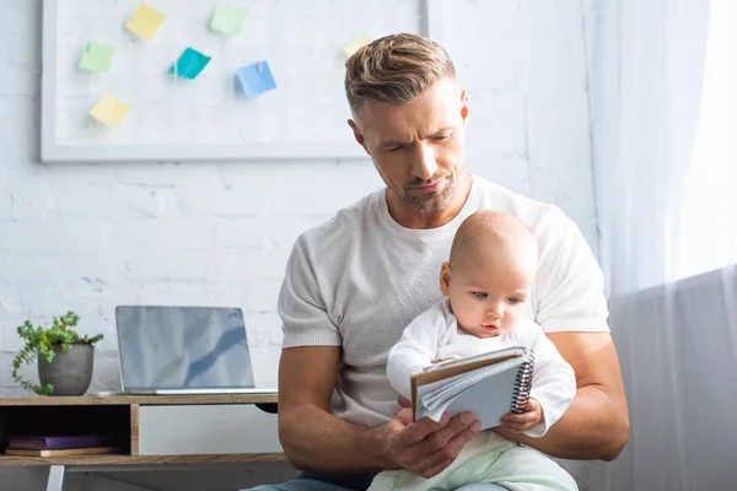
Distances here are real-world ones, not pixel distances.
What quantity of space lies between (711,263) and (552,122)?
3.19 feet

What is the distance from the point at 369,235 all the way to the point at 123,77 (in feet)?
4.21

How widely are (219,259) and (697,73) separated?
1.35m

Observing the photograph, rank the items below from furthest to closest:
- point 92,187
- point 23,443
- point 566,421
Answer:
point 92,187 > point 23,443 > point 566,421

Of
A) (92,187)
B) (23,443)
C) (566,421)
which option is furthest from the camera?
(92,187)

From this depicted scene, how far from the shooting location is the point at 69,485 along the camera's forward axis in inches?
106

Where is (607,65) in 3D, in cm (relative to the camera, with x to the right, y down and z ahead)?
(64, -48, 266)

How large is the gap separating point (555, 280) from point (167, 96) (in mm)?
1500

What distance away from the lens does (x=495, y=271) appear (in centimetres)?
144

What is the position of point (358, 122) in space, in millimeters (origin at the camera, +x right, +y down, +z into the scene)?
(-18, -213, 1716)

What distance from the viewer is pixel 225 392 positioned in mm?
2361

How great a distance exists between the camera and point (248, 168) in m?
2.75

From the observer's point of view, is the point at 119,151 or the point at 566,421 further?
the point at 119,151

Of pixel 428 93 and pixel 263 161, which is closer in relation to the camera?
pixel 428 93

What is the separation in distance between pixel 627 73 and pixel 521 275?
1174mm

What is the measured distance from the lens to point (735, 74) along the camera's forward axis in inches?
72.5

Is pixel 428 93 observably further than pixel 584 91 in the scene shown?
No

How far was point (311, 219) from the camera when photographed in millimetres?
2750

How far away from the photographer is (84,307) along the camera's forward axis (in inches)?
106

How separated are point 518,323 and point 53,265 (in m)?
1.64

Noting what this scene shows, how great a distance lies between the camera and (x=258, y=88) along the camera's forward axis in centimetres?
276

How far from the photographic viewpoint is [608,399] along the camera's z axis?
156cm

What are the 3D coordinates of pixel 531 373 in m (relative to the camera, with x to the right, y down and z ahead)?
(0.20, 0.16, 1.24)
